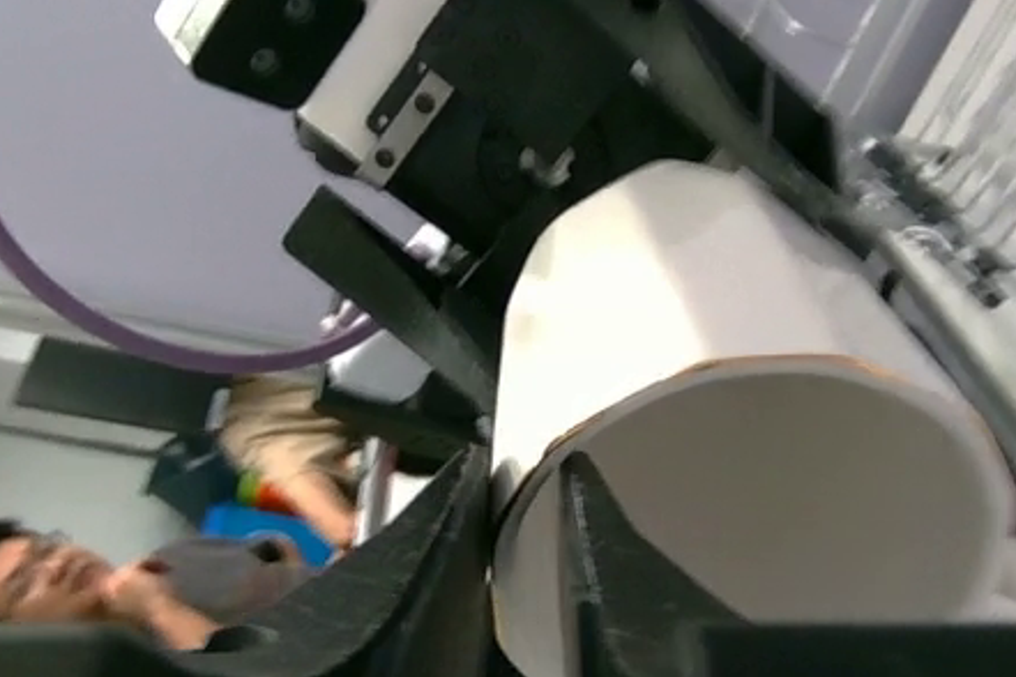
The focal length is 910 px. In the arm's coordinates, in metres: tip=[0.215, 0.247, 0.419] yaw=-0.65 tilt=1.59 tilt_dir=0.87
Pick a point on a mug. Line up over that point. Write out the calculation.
Mug: pixel (768, 424)
Spot straight below the gripper: (873, 533)
Offset right in the picture ≈ -0.005 m
Offset up in the picture ≈ 0.024 m
Picture right, in the arm's axes = (cos(yaw), sin(yaw)) = (cos(-0.65), sin(-0.65)) = (0.796, -0.605)
Picture up, in the arm's axes = (-sin(yaw), cos(yaw)) = (0.605, 0.796)
Move = offset right × picture right + offset up × picture up = -0.005 × (0.796, -0.605) + 0.024 × (0.605, 0.796) = (0.011, 0.022) m
Target = tip + move = (0.215, 0.247) + (0.011, 0.022) = (0.226, 0.269) m
Distance to move = √(0.011² + 0.022²) = 0.025 m
Already lined up (within 0.02 m)? 0.025 ≥ 0.02, so no
